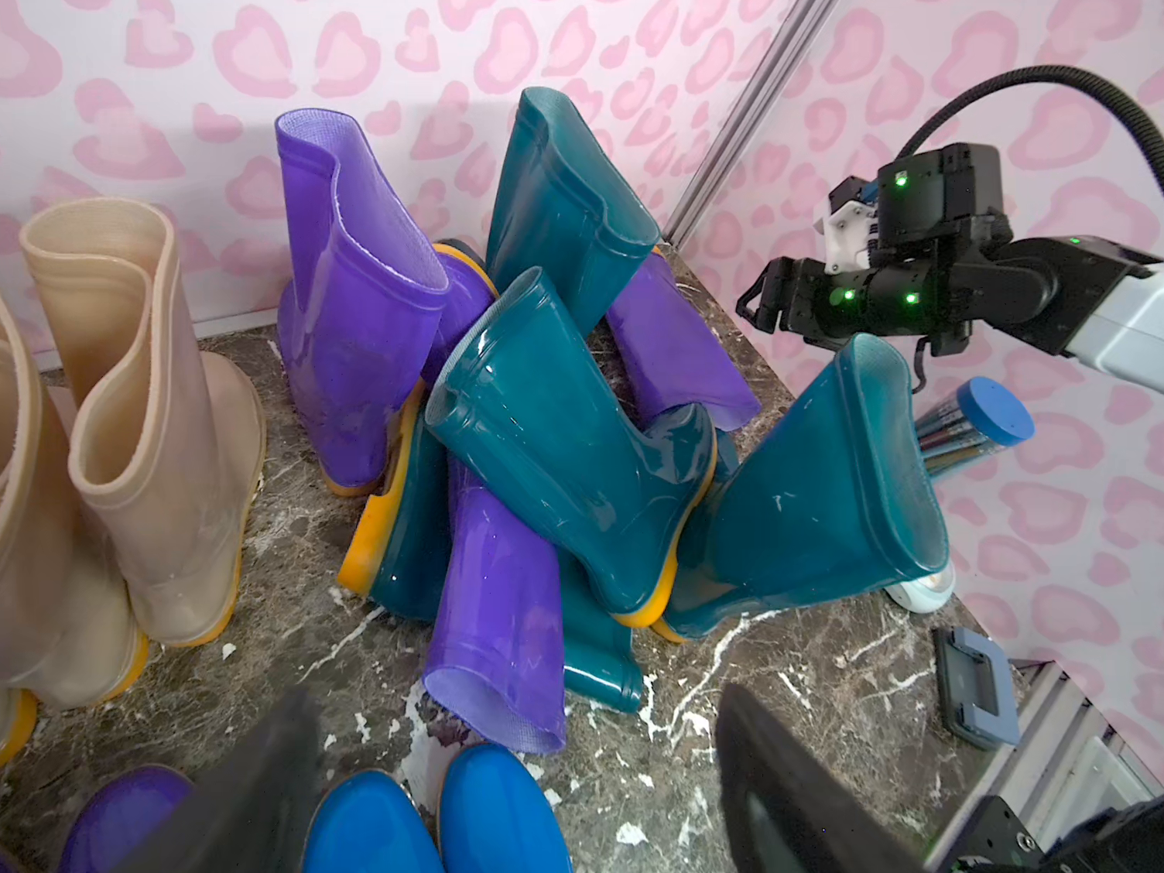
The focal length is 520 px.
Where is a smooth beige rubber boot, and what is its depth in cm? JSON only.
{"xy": [167, 426], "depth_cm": 20.8}
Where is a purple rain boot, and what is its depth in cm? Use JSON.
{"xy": [679, 364], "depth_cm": 60.5}
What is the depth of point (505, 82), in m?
0.530
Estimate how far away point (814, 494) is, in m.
0.331
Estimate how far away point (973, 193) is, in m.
0.361
